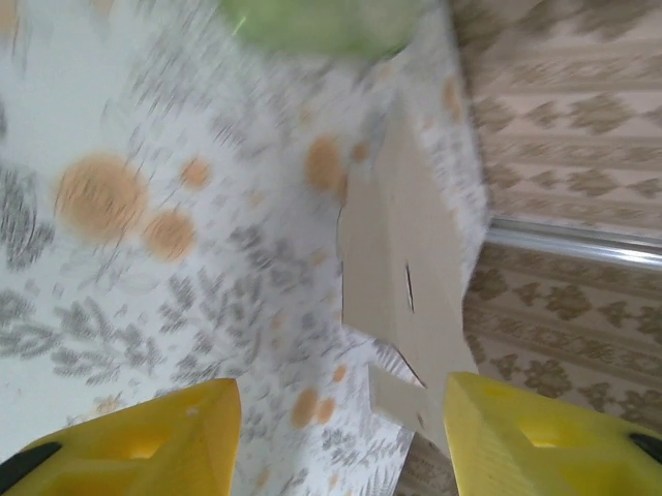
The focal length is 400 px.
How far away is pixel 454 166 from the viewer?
0.57 meters

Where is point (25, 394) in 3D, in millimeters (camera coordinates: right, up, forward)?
(-142, -67, 183)

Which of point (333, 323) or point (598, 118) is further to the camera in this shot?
point (598, 118)

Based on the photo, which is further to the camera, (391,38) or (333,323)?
(333,323)

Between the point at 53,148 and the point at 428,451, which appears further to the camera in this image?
the point at 428,451

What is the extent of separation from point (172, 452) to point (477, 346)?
736 millimetres

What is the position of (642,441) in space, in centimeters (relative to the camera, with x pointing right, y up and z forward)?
(4.7, -3.0, 6.1)

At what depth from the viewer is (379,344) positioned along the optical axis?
476 mm

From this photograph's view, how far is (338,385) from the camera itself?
16.42 inches

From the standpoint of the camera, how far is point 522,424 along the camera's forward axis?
71 mm

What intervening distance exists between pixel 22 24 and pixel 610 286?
808mm

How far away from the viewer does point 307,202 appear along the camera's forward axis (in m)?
0.32

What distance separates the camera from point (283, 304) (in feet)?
1.05

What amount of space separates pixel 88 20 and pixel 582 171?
644 mm

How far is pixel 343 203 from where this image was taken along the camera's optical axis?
0.36m

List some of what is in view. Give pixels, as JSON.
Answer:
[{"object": "paper box", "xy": [398, 258]}]

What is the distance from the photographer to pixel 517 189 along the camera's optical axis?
704mm

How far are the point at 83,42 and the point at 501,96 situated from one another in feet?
1.69
